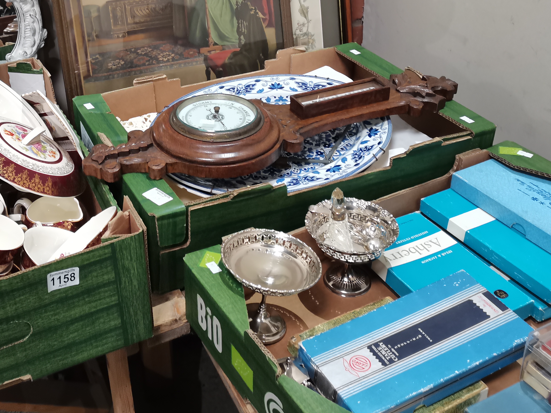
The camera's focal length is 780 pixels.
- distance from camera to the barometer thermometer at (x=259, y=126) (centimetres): 118
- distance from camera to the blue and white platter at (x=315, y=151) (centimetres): 129
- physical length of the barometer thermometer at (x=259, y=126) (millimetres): 586
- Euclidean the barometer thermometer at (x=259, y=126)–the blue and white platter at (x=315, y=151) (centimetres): 16
